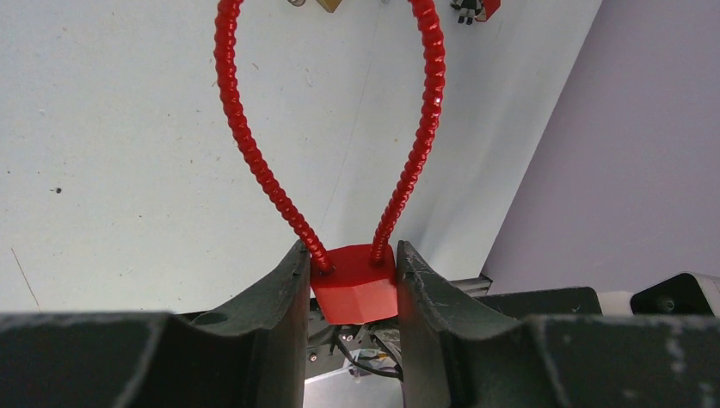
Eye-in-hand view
How much more depth does pixel (446, 100) have than pixel (694, 389)?
Answer:
about 0.436 metres
How far is pixel (206, 35) from where the picture was taken?
Answer:
about 0.275 metres
What's the distance to pixel (406, 55) from the camera position?
Answer:
about 0.398 metres
I want to know how far pixel (446, 100) is from pixel (206, 35).
Answer:
about 0.294 metres
Along the camera's optical axis, how much farther is pixel (380, 99) than pixel (267, 106)?
Answer:
about 0.075 metres
